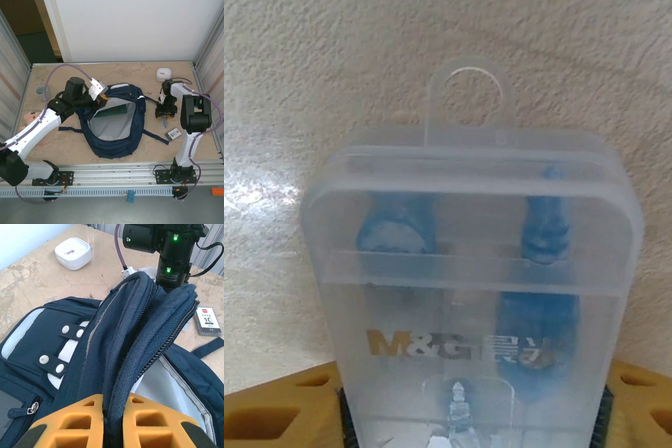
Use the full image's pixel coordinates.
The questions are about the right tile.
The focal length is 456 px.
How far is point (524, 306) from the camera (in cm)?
6.0
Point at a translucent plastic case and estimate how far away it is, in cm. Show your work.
Location: (472, 287)
Edge pixels: (315, 277), (632, 277)
Apparent span = 632 - 315 = 317 px
Actual span ≈ 4.1 cm
Depth = focal length × actual span / apparent span = 456 × 4.1 / 317 = 5.9 cm
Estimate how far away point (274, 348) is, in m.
0.094
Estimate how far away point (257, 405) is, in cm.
7.1
